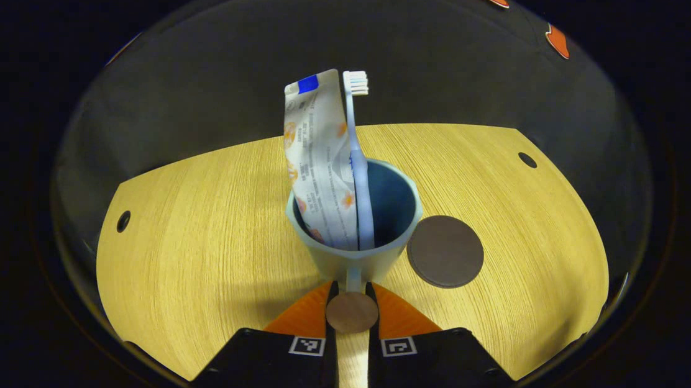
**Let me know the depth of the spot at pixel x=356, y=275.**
11.0 cm.

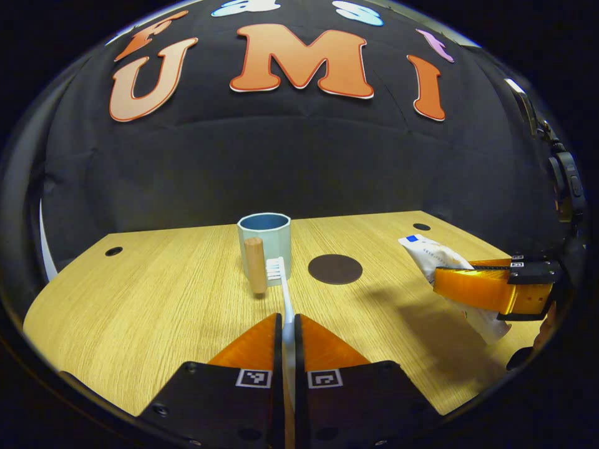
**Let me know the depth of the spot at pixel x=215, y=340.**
18.8 cm.

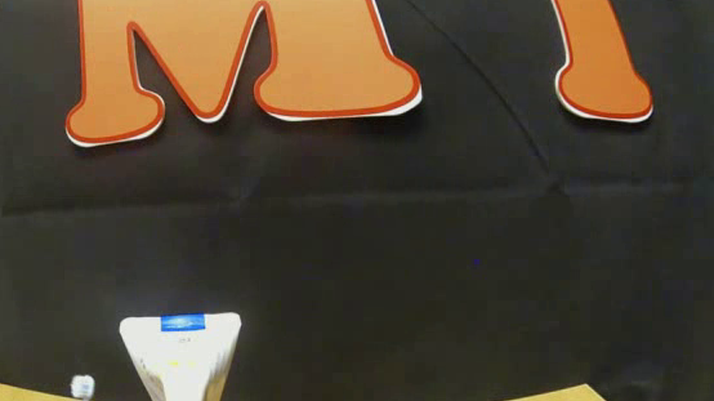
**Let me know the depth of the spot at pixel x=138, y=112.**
35.9 cm.

